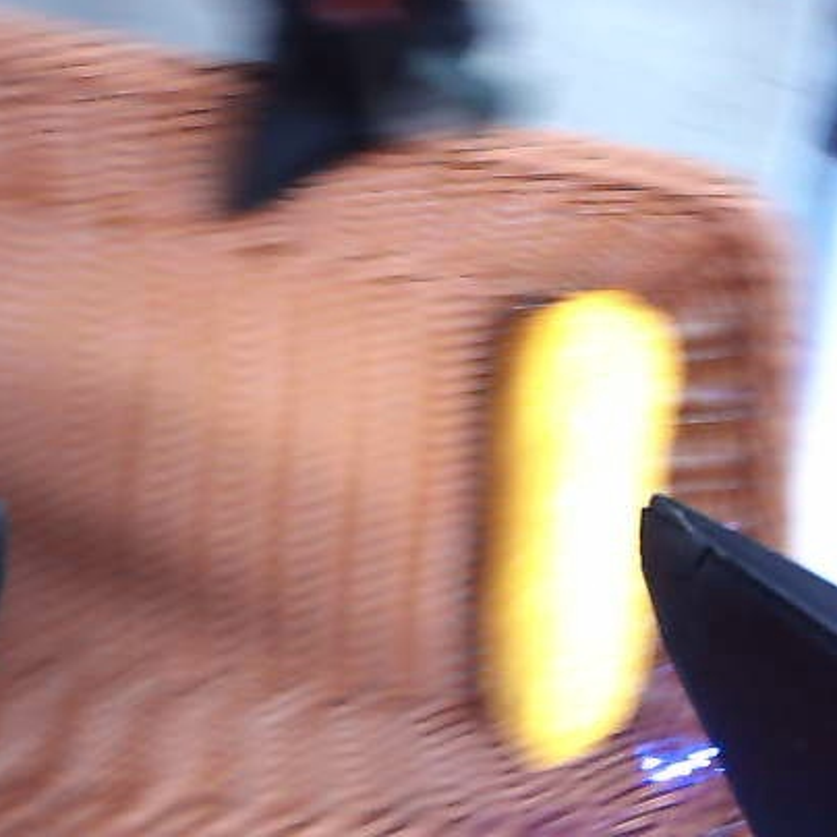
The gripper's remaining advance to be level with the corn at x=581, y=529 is 14 centimeters.
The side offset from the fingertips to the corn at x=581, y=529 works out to 8 centimeters to the right.
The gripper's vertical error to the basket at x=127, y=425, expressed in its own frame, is 6 centimeters down.
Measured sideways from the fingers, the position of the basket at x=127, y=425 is 6 centimeters to the left.
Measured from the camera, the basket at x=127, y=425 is 30 centimeters away.
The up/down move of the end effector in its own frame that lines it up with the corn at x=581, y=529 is 9 centimeters down.
